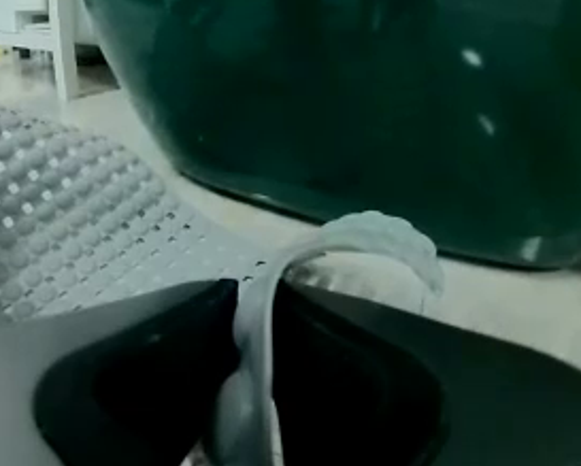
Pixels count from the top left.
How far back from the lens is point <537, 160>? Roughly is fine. Somewhere near 29 cm.
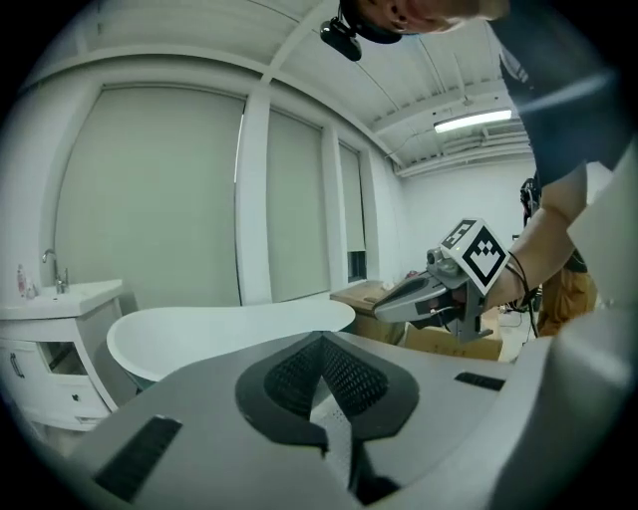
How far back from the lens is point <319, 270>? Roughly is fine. Somewhere near 167 cm.
